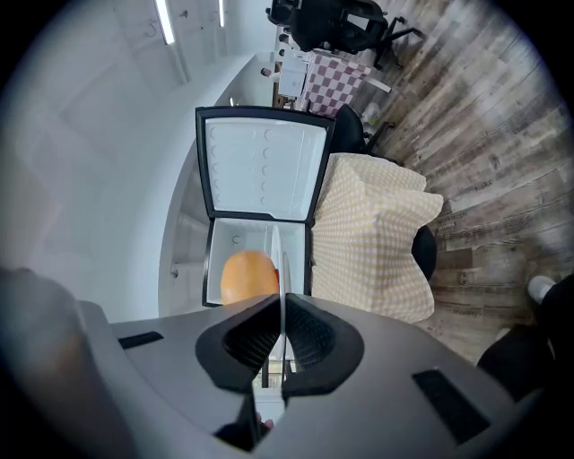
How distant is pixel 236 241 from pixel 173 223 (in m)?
1.253

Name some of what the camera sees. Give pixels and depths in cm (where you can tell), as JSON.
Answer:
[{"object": "plate", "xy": [280, 261]}, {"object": "bun", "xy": [249, 276], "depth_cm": 12.9}]

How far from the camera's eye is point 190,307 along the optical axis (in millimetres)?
3097

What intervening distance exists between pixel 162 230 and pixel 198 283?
3204 millimetres

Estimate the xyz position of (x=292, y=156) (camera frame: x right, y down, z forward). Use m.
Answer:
(0.022, -0.243, 0.430)

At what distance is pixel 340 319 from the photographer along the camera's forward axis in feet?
0.210

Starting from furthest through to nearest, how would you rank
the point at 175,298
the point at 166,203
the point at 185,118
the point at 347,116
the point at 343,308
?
the point at 175,298
the point at 185,118
the point at 166,203
the point at 347,116
the point at 343,308

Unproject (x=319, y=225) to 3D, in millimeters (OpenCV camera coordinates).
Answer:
(144, -10, 576)

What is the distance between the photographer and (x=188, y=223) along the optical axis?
3302 millimetres

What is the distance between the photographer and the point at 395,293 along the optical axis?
0.242 metres

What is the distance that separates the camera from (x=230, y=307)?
0.078 metres

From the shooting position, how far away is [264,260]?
13.9cm

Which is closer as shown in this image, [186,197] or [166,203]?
[166,203]

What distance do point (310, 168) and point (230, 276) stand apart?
442mm

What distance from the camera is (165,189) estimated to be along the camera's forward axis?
1.349 m

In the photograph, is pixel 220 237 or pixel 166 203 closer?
pixel 220 237

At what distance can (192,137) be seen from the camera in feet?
5.119

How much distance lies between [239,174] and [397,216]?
504 mm
